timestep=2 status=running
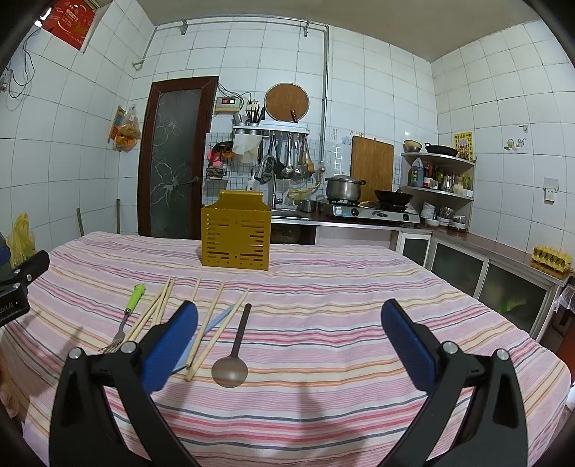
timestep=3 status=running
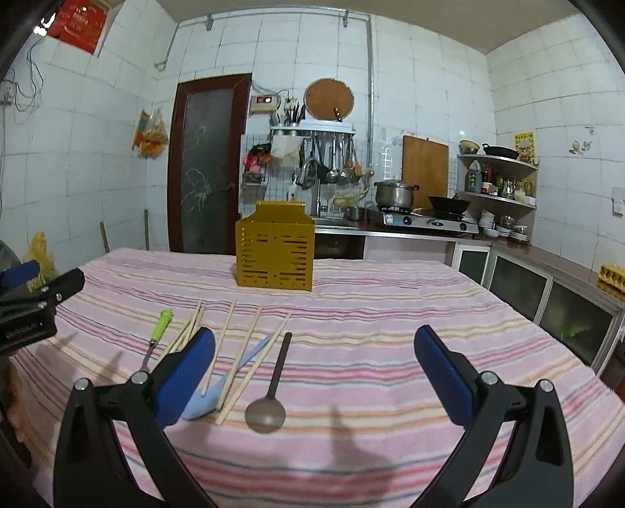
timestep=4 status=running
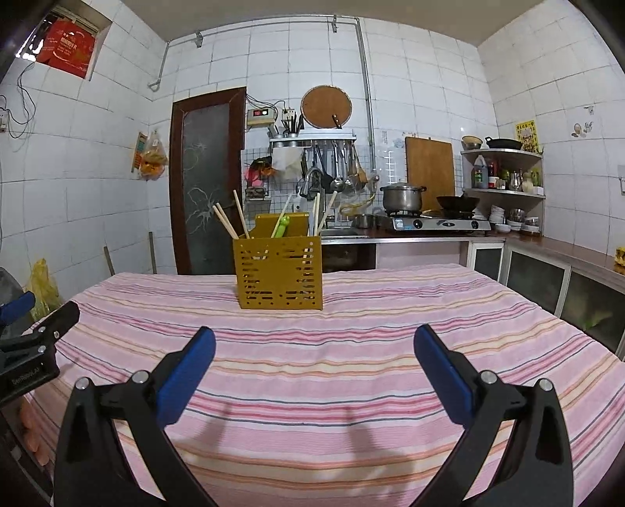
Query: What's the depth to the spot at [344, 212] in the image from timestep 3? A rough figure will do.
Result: 1713mm
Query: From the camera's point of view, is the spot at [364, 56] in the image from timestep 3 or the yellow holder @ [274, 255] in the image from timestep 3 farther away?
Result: the spot at [364, 56] in the image from timestep 3
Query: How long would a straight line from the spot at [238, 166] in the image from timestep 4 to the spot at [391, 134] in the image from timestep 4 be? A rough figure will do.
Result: 1164mm
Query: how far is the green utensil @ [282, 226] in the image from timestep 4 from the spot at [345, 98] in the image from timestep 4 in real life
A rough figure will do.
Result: 1568mm
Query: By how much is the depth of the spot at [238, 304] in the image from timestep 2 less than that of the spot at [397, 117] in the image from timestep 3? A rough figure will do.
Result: 1263mm
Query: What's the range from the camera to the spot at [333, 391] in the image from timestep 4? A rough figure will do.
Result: 214mm
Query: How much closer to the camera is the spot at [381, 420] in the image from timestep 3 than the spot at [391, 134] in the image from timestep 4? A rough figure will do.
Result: 1408mm
